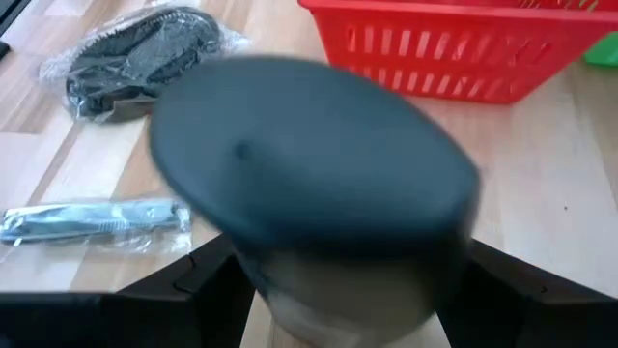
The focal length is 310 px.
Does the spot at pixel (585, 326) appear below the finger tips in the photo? Yes
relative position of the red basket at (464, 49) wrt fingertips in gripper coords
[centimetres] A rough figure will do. Right: 5 centimetres, up: 6 centimetres, forward: 3 centimetres
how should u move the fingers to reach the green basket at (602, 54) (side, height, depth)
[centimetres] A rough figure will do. Right: 13 centimetres, up: 6 centimetres, forward: 6 centimetres
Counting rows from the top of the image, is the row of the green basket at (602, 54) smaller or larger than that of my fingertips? Smaller
